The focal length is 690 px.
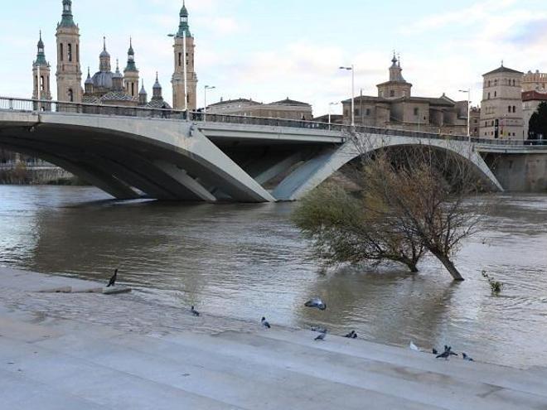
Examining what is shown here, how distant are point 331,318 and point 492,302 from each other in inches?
138

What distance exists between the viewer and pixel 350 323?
10.7 metres

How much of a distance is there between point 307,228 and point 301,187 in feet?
108

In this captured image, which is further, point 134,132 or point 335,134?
point 335,134

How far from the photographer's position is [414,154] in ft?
54.8

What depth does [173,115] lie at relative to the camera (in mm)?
42122

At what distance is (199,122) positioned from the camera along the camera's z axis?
140 feet

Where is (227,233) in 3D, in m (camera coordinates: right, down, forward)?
(-1.77, 1.08, 26.64)

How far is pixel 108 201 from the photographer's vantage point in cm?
5652

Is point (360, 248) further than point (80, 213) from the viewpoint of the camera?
No

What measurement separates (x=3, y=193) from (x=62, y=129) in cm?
4270

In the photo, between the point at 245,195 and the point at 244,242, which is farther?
the point at 245,195

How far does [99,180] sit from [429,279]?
152 ft

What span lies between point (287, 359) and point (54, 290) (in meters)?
5.49

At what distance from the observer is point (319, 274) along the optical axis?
15.9 meters

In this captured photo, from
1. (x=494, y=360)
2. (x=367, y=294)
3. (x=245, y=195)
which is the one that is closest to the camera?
(x=494, y=360)

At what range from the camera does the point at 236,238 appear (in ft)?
80.1

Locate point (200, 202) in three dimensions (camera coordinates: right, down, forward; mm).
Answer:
(-5201, -178, 49582)

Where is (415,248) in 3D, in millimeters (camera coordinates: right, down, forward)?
(3317, 1026, 16267)

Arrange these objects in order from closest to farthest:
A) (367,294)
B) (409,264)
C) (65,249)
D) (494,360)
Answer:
(494,360), (367,294), (409,264), (65,249)

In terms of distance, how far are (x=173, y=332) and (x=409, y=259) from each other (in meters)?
9.85

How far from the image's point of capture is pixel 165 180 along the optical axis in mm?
49742

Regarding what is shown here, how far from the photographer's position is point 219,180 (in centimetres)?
4580
